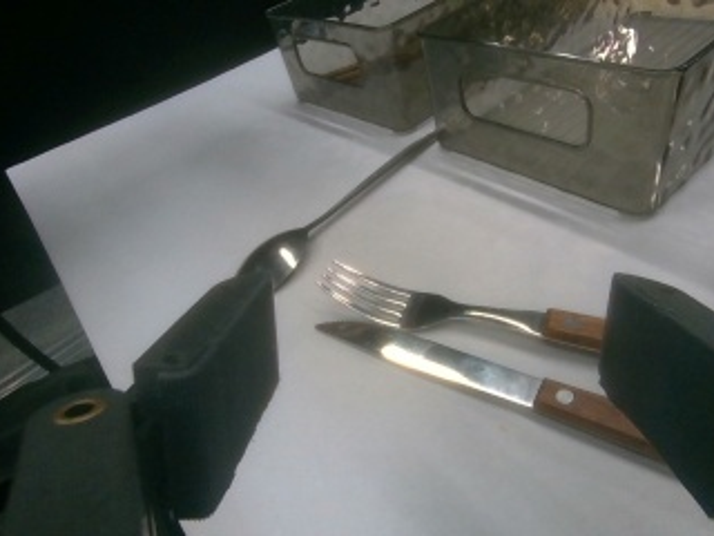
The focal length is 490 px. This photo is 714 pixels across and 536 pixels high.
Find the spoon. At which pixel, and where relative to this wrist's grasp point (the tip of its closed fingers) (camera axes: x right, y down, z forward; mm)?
[306,240], offset (-46, -23, 175)

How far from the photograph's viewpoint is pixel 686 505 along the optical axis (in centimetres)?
14.2

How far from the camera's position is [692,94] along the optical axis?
0.198m

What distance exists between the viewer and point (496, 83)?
25.4 cm

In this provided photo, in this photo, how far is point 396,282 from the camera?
0.246 m

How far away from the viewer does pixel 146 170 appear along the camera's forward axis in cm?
41.3

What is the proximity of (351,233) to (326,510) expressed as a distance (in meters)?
0.155

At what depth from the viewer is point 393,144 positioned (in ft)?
1.147

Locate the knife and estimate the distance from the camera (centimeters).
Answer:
[458,374], 19.5 centimeters

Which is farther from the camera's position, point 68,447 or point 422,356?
point 422,356

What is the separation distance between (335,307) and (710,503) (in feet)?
0.612

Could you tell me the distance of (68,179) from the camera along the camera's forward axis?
1.431ft

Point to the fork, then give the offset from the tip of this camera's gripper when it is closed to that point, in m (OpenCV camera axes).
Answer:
[425,304], offset (0.015, 0.011, 0.115)

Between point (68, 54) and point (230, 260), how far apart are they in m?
1.095

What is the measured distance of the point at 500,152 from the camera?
28.3 cm

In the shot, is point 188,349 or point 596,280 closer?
point 188,349

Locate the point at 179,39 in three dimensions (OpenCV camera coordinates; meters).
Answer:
(-0.417, -0.542, 1.177)

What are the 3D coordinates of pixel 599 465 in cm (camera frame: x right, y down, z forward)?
(8.2, 6.7, 15.7)

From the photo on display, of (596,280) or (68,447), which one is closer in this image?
(68,447)

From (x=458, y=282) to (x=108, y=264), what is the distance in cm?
22.7
